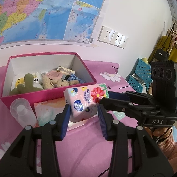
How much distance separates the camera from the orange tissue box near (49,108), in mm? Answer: 185
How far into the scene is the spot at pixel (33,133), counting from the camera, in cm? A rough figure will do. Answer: 6
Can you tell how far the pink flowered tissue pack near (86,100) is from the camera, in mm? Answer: 122
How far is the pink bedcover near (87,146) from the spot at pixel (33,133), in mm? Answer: 190
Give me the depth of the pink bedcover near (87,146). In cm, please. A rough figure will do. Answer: 20
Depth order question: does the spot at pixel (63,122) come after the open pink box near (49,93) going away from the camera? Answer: Nope.
